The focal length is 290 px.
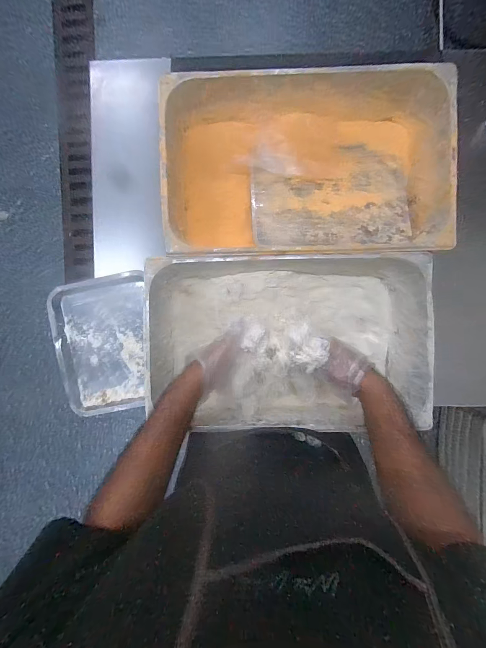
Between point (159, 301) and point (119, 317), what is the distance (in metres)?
0.161

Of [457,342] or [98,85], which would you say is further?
[457,342]

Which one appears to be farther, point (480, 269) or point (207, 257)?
point (480, 269)

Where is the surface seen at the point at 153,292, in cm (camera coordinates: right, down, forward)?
(-16.7, -5.8, 53.5)

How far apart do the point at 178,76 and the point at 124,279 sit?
0.401m

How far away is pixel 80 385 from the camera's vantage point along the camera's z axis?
2.250 ft

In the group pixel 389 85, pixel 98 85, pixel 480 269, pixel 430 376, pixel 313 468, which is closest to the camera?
pixel 313 468

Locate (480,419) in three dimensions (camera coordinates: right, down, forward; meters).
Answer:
(1.008, 0.406, 1.227)

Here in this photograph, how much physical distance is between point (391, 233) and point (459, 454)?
1.273 meters

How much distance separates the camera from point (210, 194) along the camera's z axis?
0.672 meters

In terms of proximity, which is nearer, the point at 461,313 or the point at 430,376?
the point at 430,376

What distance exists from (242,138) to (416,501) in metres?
0.749

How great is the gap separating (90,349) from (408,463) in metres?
0.669

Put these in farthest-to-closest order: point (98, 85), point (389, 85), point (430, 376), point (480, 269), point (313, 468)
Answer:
point (480, 269), point (98, 85), point (389, 85), point (430, 376), point (313, 468)

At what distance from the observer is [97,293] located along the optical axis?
2.205 ft

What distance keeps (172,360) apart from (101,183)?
44.3cm

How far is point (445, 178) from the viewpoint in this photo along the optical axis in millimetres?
524

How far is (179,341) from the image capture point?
666 mm

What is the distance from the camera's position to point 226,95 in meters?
0.579

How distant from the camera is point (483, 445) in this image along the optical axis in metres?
1.223

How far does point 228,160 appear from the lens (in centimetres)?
67.5

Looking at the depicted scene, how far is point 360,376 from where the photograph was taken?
1.506 ft

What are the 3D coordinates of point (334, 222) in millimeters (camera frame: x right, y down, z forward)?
(188, -208, 593)
